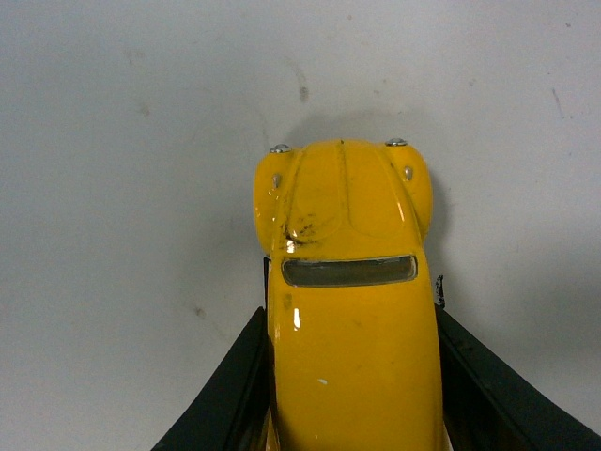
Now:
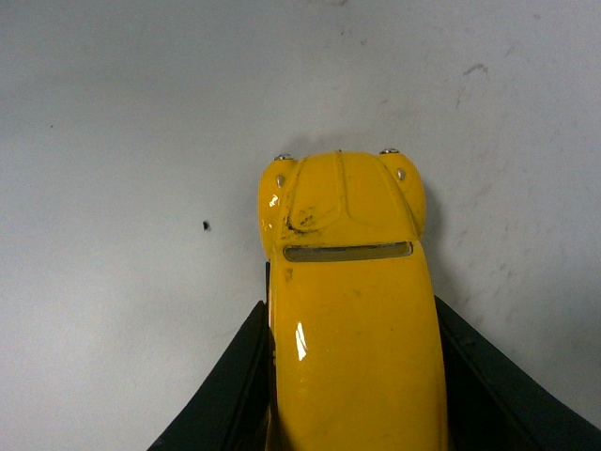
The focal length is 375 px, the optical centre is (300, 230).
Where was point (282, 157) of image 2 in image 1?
moved
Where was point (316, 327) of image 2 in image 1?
moved
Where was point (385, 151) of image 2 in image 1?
moved
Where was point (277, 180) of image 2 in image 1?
moved
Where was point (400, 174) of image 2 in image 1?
moved
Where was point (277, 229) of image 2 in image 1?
moved
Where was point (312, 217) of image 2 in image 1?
moved
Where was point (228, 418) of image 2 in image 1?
on the gripper
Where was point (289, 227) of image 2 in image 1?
moved
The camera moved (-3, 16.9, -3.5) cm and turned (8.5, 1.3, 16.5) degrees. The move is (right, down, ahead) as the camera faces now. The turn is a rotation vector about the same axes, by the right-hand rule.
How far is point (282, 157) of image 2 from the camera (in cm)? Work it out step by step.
Same point in image 1: it moved, so can't triangulate
Depth by eye ≈ 10.6 cm
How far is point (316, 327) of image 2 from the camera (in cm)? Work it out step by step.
Same point in image 1: it moved, so can't triangulate
Depth by eye ≈ 8.0 cm
